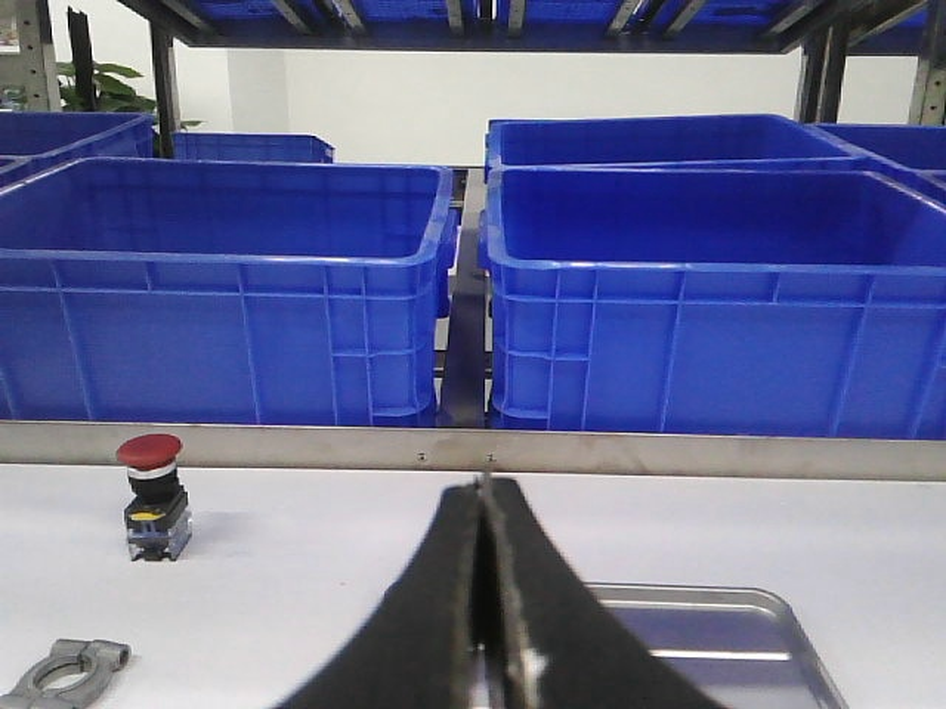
### If the end effector travels 0.1 meters straight along where it's pointed, does it stop short of the silver-grey tray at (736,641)? True or false?
True

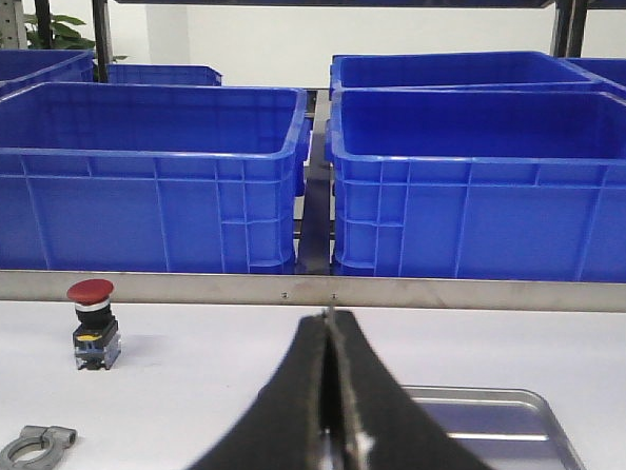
### If the end effector travels 0.42 meters straight along where it's pointed, does it stop short of the silver-grey tray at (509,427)? True or false?
False

